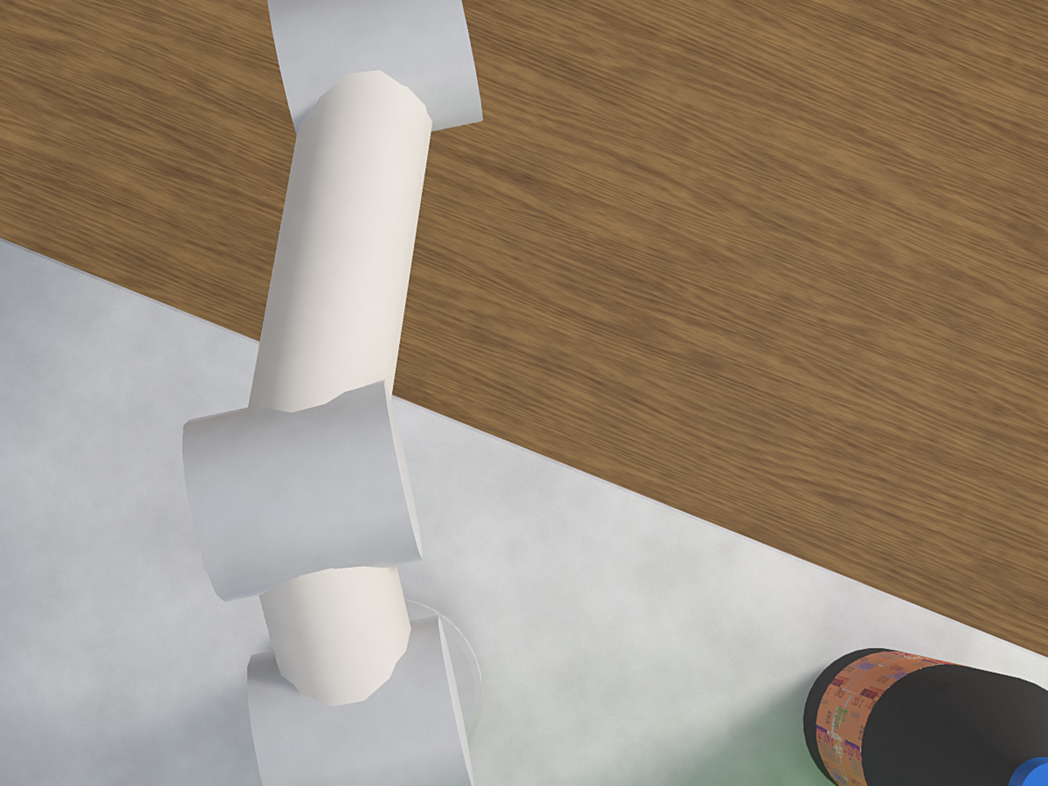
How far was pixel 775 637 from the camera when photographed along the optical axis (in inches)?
37.91

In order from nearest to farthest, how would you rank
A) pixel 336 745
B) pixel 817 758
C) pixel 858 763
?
pixel 336 745
pixel 858 763
pixel 817 758

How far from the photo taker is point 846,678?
0.896 metres

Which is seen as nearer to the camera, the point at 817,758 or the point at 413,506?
the point at 413,506

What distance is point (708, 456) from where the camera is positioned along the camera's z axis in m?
1.885

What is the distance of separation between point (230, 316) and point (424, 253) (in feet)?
0.776

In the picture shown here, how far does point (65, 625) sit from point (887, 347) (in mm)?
1186

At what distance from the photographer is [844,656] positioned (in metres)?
0.957

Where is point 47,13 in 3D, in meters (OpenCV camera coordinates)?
(-0.563, -0.448, 1.928)

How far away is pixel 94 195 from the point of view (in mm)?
1906

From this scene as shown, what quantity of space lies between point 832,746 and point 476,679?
0.659ft

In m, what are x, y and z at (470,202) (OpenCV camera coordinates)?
(-0.063, -0.224, 1.912)

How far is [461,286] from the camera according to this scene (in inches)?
74.85

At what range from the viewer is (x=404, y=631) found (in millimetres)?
751

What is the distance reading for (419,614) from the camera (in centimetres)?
92.7

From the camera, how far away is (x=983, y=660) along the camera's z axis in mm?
963

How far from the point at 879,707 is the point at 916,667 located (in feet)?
0.115

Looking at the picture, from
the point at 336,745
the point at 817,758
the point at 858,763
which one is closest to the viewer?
the point at 336,745

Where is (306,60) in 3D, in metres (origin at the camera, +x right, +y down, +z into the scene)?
(-0.103, -0.157, 0.769)

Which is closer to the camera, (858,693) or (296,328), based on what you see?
(296,328)

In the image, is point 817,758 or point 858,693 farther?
point 817,758

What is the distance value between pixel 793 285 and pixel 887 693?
1149 millimetres

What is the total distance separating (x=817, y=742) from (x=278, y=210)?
1165mm
